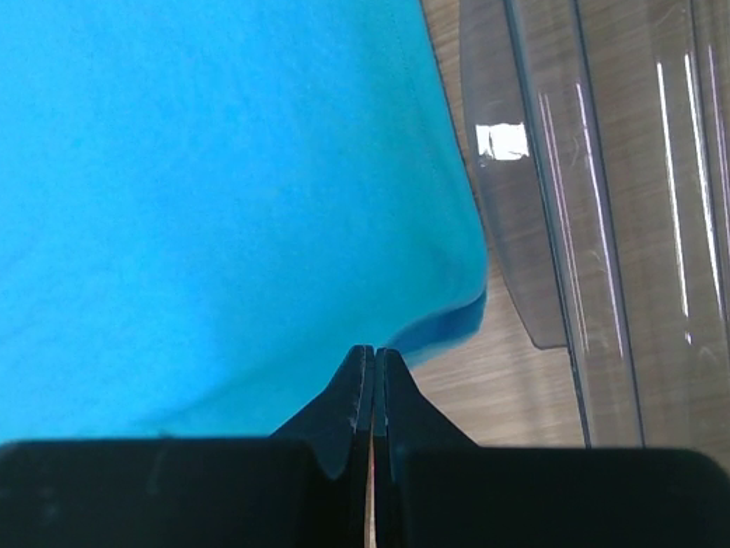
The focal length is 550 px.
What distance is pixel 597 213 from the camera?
206mm

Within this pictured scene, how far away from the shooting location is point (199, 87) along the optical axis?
0.240 metres

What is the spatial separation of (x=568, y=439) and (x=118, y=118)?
24.8 centimetres

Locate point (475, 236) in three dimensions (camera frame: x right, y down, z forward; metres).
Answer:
(0.045, -0.015, 0.222)

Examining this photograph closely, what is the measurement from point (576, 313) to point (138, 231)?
205 mm

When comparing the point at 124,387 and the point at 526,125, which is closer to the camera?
the point at 526,125

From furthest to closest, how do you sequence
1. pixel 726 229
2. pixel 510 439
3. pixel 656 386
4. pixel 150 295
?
pixel 150 295 → pixel 510 439 → pixel 656 386 → pixel 726 229

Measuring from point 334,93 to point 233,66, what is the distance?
1.80 inches

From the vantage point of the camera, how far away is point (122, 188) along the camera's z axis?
0.265 metres

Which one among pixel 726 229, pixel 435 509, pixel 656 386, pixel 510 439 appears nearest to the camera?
pixel 435 509

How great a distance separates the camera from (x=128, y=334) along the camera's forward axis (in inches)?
11.32

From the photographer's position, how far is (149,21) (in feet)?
0.783

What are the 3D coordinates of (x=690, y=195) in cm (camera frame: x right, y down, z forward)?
(11.8, -2.9, 19.5)

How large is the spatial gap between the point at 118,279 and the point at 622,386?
242mm

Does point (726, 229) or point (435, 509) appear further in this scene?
point (726, 229)

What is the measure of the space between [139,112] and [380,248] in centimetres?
12.6

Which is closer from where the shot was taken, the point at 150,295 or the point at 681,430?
the point at 681,430

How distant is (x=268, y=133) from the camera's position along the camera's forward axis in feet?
0.775

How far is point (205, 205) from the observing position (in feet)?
0.835

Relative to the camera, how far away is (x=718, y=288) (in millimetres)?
200

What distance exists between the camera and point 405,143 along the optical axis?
0.723 ft

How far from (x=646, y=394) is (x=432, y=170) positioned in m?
0.127

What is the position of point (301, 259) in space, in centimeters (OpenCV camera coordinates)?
(-2.8, -0.6, 24.8)
